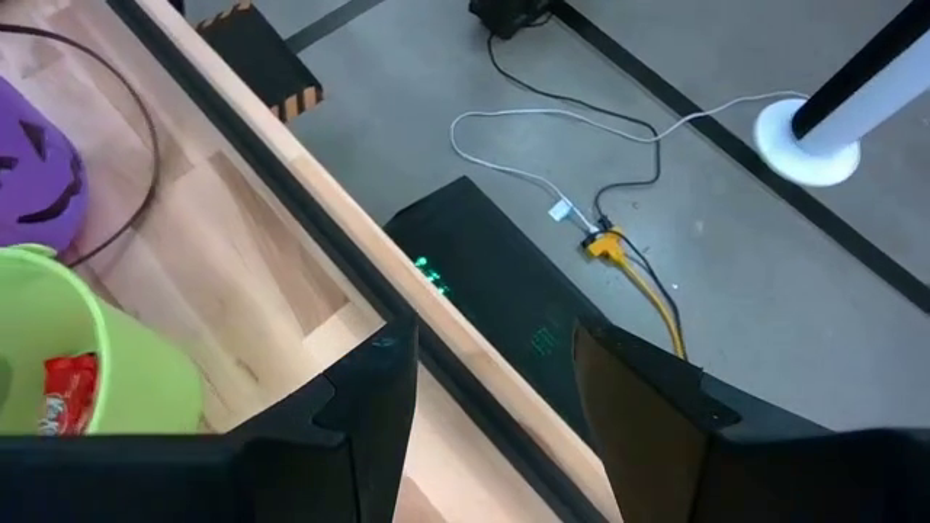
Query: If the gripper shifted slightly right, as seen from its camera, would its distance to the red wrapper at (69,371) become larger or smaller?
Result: larger
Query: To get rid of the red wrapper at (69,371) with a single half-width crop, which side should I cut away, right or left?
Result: left
